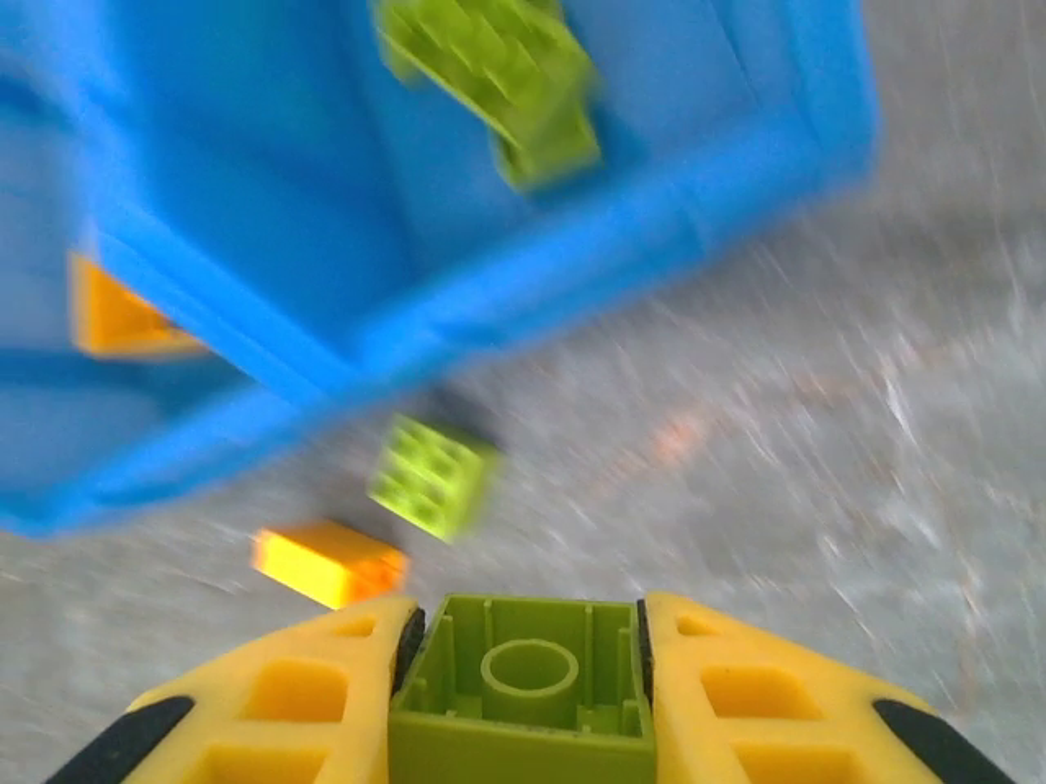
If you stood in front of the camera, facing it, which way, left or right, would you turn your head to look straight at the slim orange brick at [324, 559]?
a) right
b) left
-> a
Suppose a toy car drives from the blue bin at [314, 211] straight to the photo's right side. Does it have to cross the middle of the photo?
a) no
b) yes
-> b
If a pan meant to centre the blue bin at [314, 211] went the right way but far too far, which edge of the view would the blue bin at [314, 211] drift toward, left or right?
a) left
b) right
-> b
